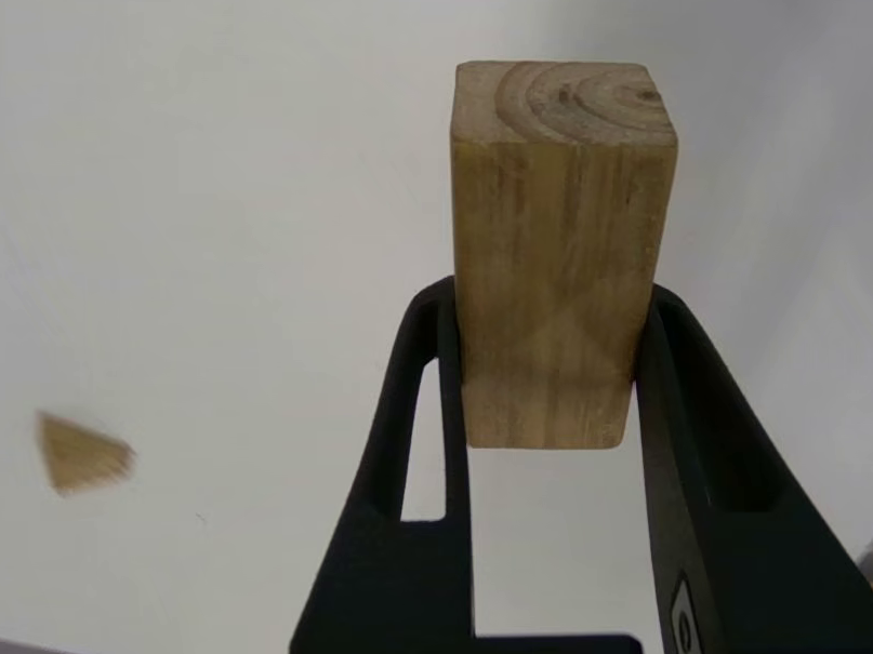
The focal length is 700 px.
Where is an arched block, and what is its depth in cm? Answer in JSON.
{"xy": [559, 247], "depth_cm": 9.6}
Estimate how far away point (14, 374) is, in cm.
33.9
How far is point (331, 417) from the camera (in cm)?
33.1
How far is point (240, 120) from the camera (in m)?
0.249
